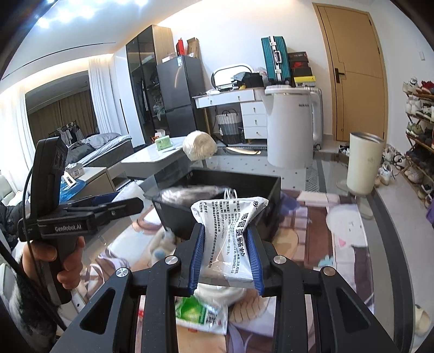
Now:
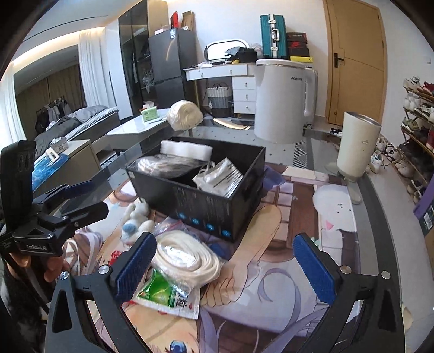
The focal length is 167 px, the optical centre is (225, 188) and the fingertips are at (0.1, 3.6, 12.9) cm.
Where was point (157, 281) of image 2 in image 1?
[188, 302]
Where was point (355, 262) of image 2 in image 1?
[367, 273]
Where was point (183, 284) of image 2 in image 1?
[213, 302]
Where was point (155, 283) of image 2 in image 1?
[186, 304]
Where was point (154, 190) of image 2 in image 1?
[179, 219]
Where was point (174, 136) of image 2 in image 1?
[192, 168]
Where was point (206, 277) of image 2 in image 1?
[234, 297]
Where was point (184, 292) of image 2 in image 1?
[214, 309]
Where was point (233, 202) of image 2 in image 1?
[258, 227]
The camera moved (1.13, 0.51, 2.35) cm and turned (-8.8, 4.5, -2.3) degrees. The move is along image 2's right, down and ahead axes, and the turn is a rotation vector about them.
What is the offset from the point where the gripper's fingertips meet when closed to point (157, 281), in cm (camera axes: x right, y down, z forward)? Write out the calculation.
Same point in image 1: (188, 302)
Lens distortion: too large to triangulate
Depth by eye ~ 14.1 cm
Right of the camera ~ -7.0 cm
Down from the camera ~ 9.6 cm
Offset = (right, down, depth) - fingertips = (-7.0, 9.6, 14.1) - (0.1, 3.6, 12.9) = (-7.1, 6.0, 1.2) cm
Between the fingers? no
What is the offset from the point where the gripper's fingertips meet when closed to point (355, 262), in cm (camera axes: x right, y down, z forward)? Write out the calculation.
Same point in image 1: (367, 273)
Lens distortion: too large to triangulate
Depth by eye ~ 14.8 cm
Right of the camera ~ 16.7 cm
Down from the camera ~ 9.5 cm
Offset = (right, down, depth) - fingertips = (16.7, 9.5, 14.8) - (0.1, 3.6, 12.9) = (16.6, 5.9, 1.9) cm
Between the fingers? no
